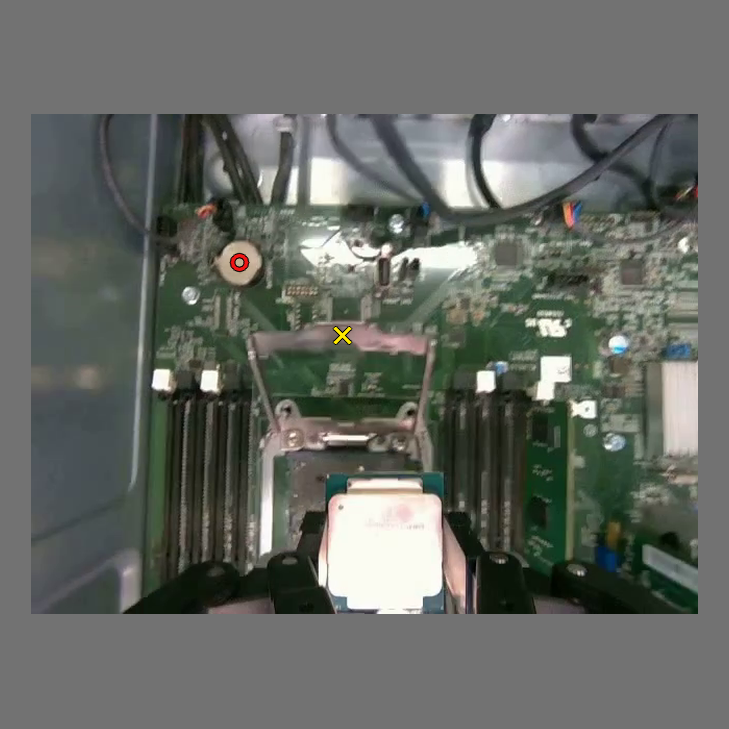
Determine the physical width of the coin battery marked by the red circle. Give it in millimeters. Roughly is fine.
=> 22
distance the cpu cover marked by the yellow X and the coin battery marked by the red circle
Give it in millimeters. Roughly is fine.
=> 57
